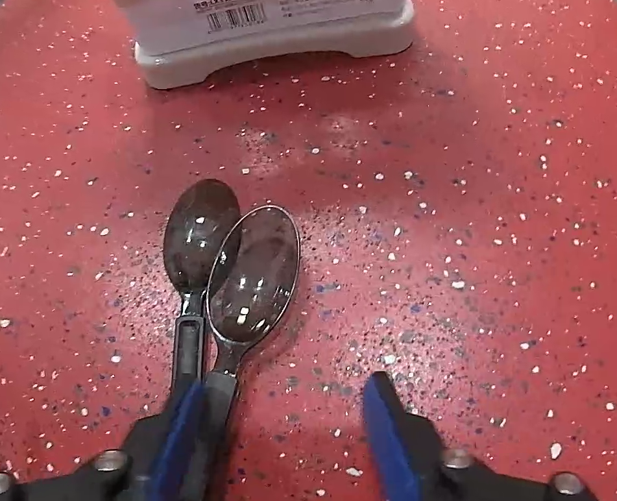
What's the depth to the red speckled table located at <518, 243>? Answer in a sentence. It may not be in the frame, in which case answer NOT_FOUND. From the viewpoint of this photo, the red speckled table located at <518, 243> is 6 in away.
